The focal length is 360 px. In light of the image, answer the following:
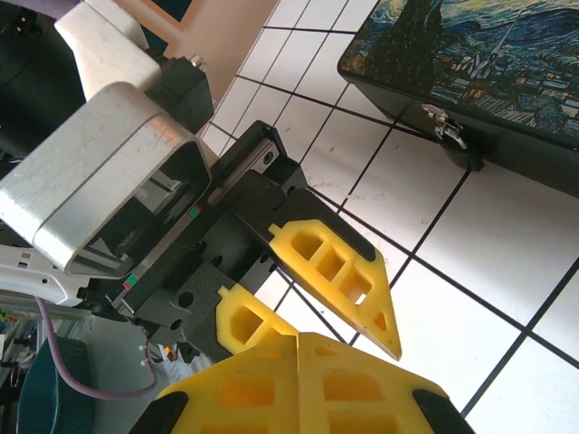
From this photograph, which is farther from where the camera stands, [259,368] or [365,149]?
[365,149]

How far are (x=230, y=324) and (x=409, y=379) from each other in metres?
0.073

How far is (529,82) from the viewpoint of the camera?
199 mm

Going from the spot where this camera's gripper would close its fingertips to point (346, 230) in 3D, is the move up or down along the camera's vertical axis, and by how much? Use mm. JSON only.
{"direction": "up", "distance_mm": 31}

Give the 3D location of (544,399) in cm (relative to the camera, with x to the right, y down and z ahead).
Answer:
(15.6, 10.9, 21.6)

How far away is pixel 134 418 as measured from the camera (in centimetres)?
52.0

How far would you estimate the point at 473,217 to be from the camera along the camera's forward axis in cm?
28.1

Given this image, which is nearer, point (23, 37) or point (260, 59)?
point (23, 37)

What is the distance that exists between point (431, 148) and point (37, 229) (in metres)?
0.321

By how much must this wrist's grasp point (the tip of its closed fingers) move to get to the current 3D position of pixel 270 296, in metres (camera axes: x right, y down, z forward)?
(-0.023, 0.052, 0.318)

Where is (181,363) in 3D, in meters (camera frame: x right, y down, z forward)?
(-0.147, 0.194, 0.486)

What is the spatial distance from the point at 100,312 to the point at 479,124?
43.4 centimetres

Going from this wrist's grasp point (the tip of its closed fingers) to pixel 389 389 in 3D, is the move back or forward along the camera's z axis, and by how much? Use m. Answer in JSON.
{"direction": "back", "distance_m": 0.030}

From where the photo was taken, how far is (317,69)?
495 millimetres

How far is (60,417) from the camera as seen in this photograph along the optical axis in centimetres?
55.2

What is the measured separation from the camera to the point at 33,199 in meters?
0.073

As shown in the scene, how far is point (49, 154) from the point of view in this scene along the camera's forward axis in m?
0.075

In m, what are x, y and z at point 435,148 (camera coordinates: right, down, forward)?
(0.134, -0.066, 0.325)

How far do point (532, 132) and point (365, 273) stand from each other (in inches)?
5.32

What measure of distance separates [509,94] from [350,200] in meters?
0.189

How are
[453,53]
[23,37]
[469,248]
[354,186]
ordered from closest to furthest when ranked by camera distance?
[23,37], [453,53], [469,248], [354,186]

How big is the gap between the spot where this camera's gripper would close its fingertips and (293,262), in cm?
4.2

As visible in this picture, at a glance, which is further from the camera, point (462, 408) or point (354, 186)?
point (354, 186)

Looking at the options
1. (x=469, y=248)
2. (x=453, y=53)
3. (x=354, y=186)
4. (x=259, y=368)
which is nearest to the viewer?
(x=259, y=368)

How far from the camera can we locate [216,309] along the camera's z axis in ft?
0.412

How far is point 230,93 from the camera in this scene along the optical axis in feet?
2.171

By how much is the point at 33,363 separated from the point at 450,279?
796 millimetres
